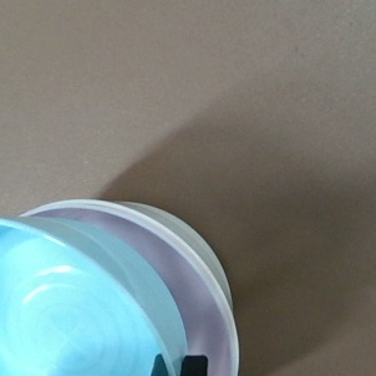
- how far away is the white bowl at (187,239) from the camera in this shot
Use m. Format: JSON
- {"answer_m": 0.206}
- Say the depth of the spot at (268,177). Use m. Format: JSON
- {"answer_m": 0.212}
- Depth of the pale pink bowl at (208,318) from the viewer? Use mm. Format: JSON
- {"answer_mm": 187}
